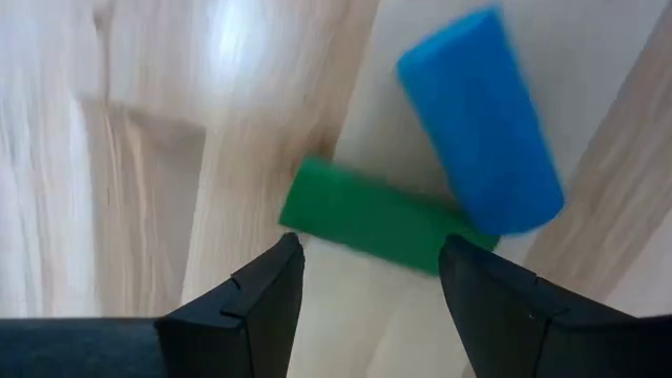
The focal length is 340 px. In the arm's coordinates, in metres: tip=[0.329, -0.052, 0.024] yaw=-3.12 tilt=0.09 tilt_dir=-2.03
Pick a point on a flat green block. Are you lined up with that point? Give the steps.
Flat green block: pixel (366, 219)
Where the gripper would land: (366, 236)
Gap right in the picture ≈ 0.000 m
Gap up in the picture ≈ 0.006 m
Picture right, in the arm's axes = (cos(yaw), sin(yaw)) = (cos(-3.12), sin(-3.12)) = (-1.000, -0.022)
Picture up, in the arm's axes = (-sin(yaw), cos(yaw)) = (0.022, -1.000)
Move = gap right · picture right + gap up · picture up = 0.000 · (-1.000, -0.022) + 0.006 · (0.022, -1.000) = (0.000, -0.006) m
New position = tip + move = (0.329, -0.052) + (0.000, -0.006) = (0.329, -0.058) m
Distance to move = √(0.000² + (-0.006)²) = 0.006 m
Lined up (within 0.02 m)? 0.006 < 0.02, so yes
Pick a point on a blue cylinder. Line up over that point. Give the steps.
Blue cylinder: pixel (481, 120)
Where the gripper would land: (366, 236)
Gap right in the picture ≈ 0.029 m
Gap up in the picture ≈ 0.041 m
Picture right, in the arm's axes = (cos(yaw), sin(yaw)) = (cos(-3.12), sin(-3.12)) = (-1.000, -0.022)
Picture up, in the arm's axes = (-sin(yaw), cos(yaw)) = (0.022, -1.000)
Move = gap right · picture right + gap up · picture up = 0.029 · (-1.000, -0.022) + 0.041 · (0.022, -1.000) = (-0.028, -0.042) m
New position = tip + move = (0.329, -0.052) + (-0.028, -0.042) = (0.301, -0.094) m
Distance to move = √((-0.028)² + (-0.042)²) = 0.050 m
Lined up already (within 0.02 m)? 0.050 ≥ 0.02, so no
